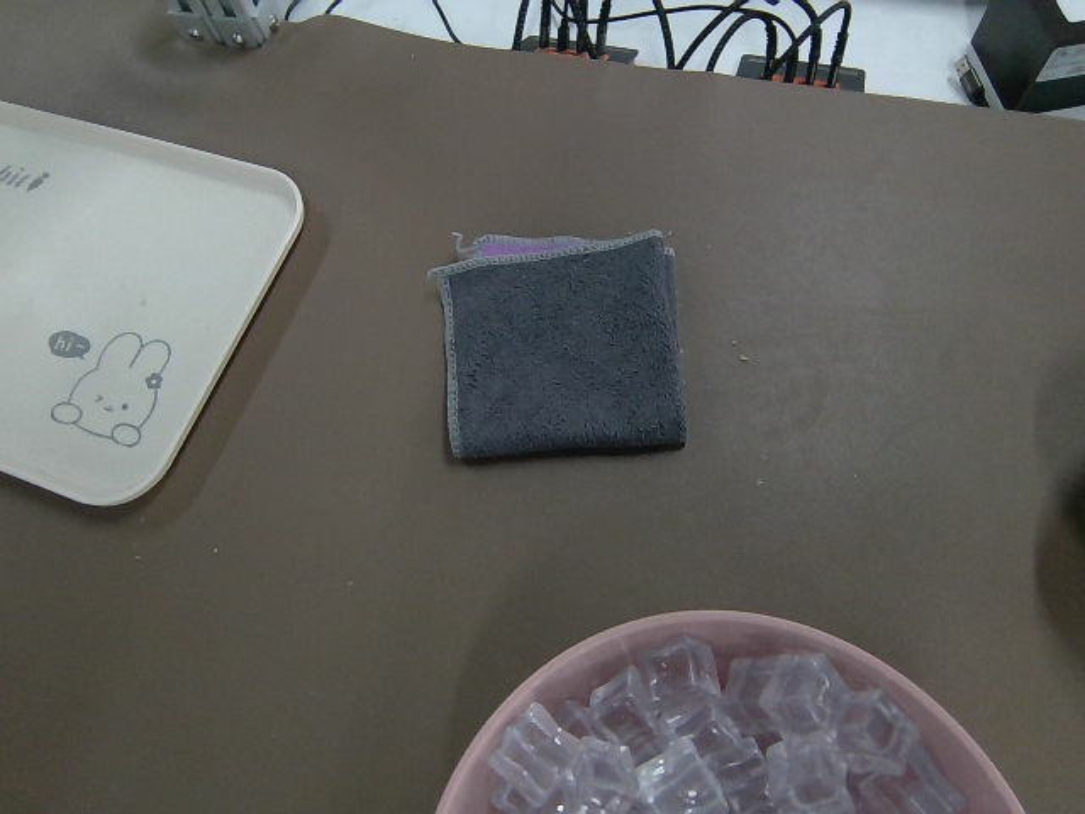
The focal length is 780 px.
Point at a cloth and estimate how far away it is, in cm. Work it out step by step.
Position in the image: (560, 334)
Edges: (445, 349), (677, 336)
Apparent size = √((677 - 445)² + (349 - 336)²) = 232 px
Real size ≈ 12.5 cm
Distance from the camera = focal length × real size / apparent size = 780 × 12.5 / 232 = 42.0 cm
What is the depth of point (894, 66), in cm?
59.8
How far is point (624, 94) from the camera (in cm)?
49.1
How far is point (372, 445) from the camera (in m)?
0.42
